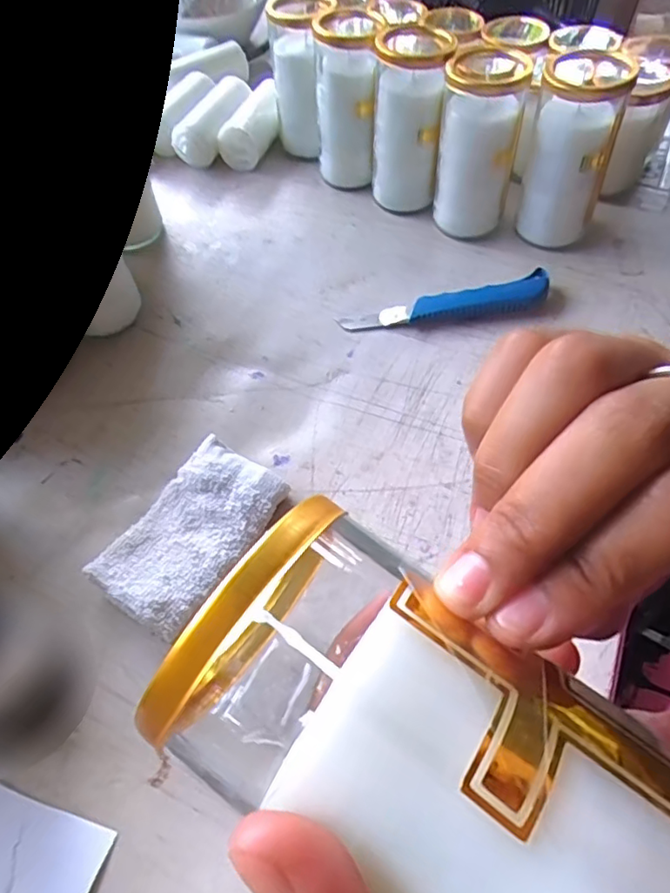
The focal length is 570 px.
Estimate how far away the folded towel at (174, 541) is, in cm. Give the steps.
Edges: (248, 458), (123, 612)
Actual span: about 12.9 cm
Apparent span = sqrt((248 - 123)^2 + (612 - 458)^2) = 198 px
Distance = focal length * actual span / apparent span = 570 * 12.9 / 198 = 37.1 cm
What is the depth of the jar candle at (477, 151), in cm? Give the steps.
Edges: (494, 43), (453, 238)
Actual span: about 17.3 cm
Apparent span = sqrt((494 - 453)^2 + (238 - 43)^2) = 199 px
Distance = focal length * actual span / apparent span = 570 * 17.3 / 199 = 49.6 cm
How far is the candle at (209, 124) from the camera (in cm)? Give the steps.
Edges: (233, 76), (186, 164)
Actual span: about 11.0 cm
Apparent span = sqrt((233 - 186)^2 + (164 - 76)^2) = 100 px
Distance = focal length * actual span / apparent span = 570 * 11.0 / 100 = 62.7 cm
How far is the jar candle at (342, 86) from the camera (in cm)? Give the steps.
Edges: (348, 7), (336, 189)
Actual span: about 17.9 cm
Apparent span = sqrt((348 - 336)^2 + (189 - 7)^2) = 182 px
Distance = focal length * actual span / apparent span = 570 * 17.9 / 182 = 56.1 cm
